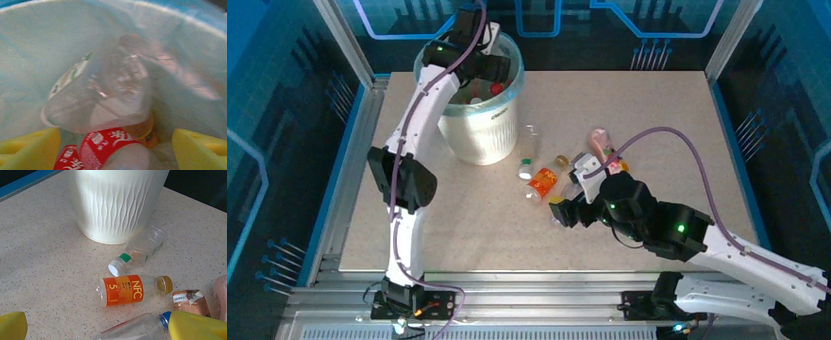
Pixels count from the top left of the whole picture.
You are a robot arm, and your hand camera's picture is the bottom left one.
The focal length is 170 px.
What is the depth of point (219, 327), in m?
0.070
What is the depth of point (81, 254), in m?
0.452
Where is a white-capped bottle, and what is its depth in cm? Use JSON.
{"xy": [139, 253], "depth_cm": 38.7}
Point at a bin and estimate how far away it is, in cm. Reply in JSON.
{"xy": [116, 195], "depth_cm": 33.1}
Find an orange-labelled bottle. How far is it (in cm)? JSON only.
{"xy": [128, 290], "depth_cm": 32.7}
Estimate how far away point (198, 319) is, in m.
0.078
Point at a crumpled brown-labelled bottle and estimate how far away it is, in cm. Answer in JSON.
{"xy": [189, 300], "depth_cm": 31.0}
